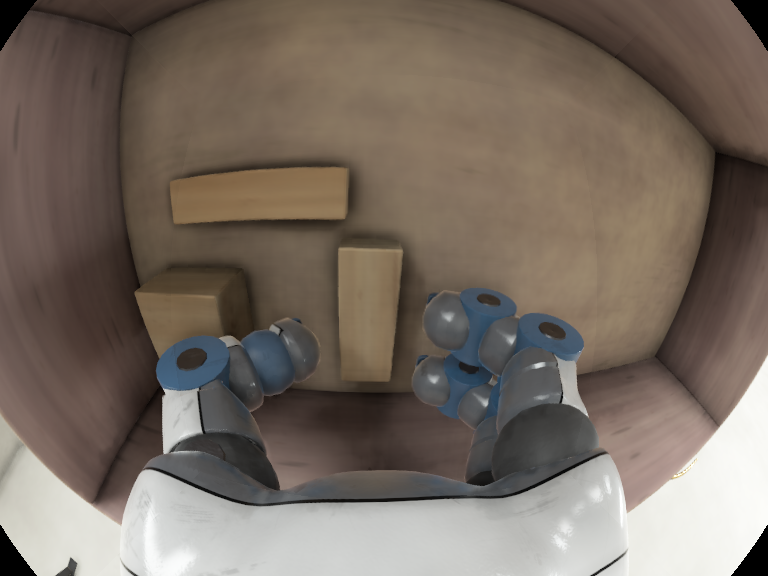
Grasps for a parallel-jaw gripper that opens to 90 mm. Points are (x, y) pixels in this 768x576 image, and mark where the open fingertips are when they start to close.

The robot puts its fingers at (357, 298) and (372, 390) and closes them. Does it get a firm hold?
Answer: No

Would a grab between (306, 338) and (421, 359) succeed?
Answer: Yes

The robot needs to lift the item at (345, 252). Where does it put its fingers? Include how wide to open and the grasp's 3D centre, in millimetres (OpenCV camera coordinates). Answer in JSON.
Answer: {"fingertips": [[318, 310], [417, 313]], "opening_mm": 47, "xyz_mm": [-7, 11, 127]}

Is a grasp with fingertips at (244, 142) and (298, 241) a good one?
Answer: Yes

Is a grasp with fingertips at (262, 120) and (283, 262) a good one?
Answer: Yes

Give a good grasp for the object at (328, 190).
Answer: [[254, 143], [258, 241]]

